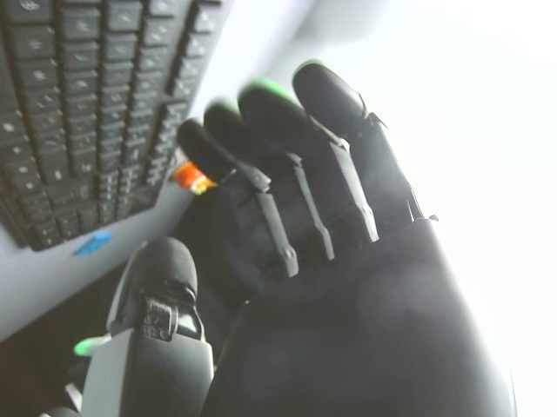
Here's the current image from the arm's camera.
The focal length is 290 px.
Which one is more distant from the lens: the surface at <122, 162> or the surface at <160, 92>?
surface at <122, 162>
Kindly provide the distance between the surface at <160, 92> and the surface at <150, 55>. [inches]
1.6
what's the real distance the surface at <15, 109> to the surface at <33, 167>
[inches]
2.3
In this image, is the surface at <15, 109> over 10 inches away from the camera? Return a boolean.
false
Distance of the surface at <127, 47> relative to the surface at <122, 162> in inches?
4.9
